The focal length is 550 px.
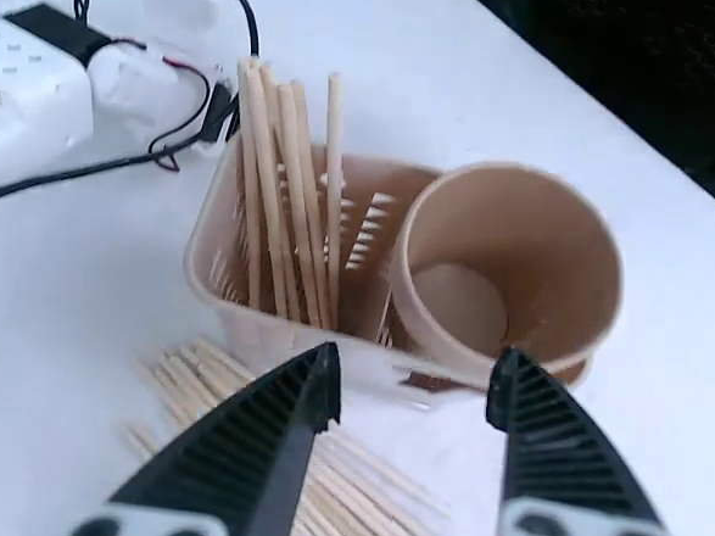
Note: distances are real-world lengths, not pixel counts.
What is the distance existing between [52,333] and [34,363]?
0.063ft

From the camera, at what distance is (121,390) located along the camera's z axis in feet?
1.052

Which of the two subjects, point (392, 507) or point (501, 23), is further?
point (501, 23)

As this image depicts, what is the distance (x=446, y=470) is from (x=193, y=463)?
270mm

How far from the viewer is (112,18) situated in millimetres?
391

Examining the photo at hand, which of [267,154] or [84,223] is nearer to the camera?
[267,154]

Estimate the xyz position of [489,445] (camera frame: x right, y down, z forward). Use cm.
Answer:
(8.2, 11.0, 34.1)

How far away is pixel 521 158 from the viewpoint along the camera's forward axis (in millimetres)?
405

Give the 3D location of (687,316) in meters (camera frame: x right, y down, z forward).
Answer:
(0.232, 0.034, 0.384)

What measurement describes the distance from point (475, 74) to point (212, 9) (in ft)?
0.657

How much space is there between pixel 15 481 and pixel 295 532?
0.155 meters

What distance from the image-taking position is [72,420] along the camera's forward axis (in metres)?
0.312

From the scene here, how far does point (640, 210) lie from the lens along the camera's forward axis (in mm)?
405

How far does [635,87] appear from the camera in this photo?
593 mm

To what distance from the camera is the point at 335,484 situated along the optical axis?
32.3 centimetres

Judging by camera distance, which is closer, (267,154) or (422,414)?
(267,154)

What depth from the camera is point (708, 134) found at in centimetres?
58.0
